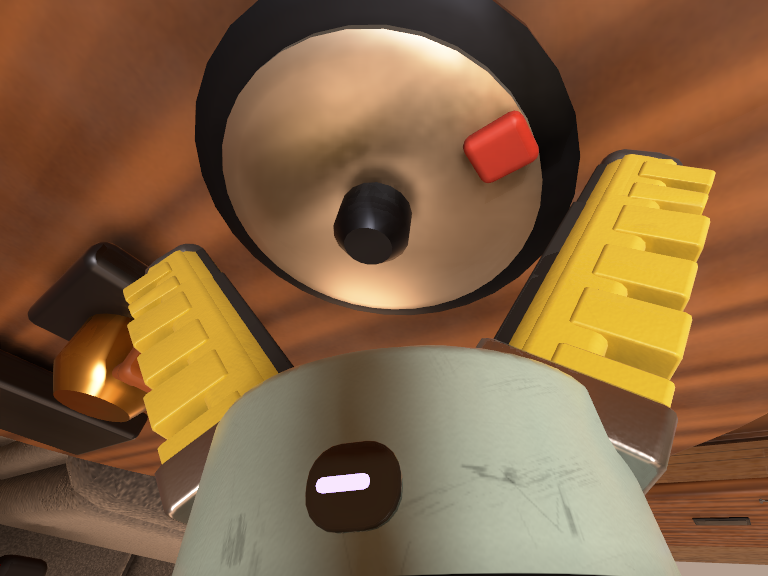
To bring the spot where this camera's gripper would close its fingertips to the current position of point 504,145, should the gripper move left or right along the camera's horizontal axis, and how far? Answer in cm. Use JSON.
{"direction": "right", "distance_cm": 3.0}

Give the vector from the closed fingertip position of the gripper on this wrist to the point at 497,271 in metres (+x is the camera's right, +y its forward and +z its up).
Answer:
(0.042, 0.033, -0.008)

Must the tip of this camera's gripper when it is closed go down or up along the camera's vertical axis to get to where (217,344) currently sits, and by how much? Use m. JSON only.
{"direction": "down", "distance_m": 0.026}

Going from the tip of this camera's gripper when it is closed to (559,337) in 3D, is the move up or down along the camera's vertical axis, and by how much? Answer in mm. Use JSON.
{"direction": "down", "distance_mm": 23}

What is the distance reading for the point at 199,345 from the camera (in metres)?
0.08

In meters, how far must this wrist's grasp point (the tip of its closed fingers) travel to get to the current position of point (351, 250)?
0.02

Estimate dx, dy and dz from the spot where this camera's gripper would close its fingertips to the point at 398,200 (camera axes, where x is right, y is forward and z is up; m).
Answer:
(0.001, 0.007, 0.014)

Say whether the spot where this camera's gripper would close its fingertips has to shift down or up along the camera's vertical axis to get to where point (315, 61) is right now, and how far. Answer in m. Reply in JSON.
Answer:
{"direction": "up", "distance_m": 0.047}

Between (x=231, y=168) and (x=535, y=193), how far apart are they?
10.3 centimetres

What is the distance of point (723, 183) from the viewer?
147mm

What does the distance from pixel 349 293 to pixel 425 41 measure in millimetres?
102

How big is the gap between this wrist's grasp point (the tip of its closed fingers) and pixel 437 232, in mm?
27

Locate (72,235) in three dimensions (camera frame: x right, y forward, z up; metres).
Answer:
(-0.182, 0.220, 0.031)

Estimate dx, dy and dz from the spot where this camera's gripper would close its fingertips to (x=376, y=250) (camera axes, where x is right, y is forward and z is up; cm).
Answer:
(-0.6, 0.7, -0.2)

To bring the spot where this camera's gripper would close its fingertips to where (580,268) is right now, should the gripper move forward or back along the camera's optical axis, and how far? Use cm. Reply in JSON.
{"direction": "back", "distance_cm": 4.6}

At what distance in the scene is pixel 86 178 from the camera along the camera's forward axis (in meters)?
0.19

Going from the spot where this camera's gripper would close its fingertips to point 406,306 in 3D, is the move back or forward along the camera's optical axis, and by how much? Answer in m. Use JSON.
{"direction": "forward", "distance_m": 0.055}

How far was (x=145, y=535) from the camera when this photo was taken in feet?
3.36

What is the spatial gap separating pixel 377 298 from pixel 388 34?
0.333ft

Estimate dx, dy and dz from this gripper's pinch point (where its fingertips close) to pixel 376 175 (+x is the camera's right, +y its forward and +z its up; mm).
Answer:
(-6, 6, 23)
